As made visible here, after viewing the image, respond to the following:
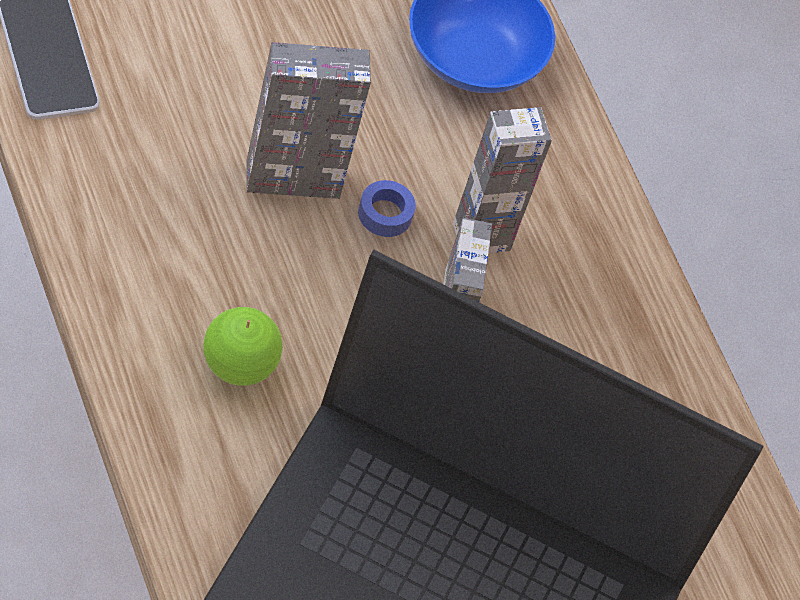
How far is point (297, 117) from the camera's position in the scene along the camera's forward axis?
2.32m

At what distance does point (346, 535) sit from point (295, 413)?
134 mm

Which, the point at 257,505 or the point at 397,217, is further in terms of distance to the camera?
the point at 397,217

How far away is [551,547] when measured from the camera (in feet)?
7.38

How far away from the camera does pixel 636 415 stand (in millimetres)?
2115

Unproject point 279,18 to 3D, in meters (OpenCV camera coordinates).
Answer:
(-0.119, -0.277, 2.532)

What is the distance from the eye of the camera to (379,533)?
222.8 cm

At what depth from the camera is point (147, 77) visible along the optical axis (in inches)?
97.03

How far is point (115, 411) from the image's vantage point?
7.419ft

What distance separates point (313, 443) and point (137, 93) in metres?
0.41

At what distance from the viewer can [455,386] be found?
2.19m

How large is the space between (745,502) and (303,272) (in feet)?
1.49

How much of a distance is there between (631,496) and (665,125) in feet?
4.60

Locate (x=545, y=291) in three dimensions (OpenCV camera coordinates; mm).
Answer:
(136, -8, 2410)

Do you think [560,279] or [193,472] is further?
[560,279]

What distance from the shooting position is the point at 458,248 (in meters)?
2.31

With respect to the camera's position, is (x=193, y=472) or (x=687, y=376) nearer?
(x=193, y=472)

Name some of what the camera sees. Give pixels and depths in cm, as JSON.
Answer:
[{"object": "laptop", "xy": [483, 468], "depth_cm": 225.1}, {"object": "bowl", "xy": [483, 41], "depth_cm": 255.5}]
